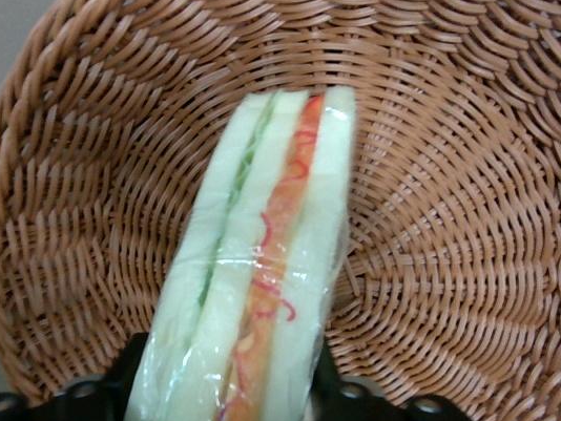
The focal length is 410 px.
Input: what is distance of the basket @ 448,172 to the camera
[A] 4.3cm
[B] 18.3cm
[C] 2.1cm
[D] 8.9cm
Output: B
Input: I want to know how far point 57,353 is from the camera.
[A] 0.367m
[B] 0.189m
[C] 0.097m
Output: B
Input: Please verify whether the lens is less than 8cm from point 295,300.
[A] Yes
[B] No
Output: B
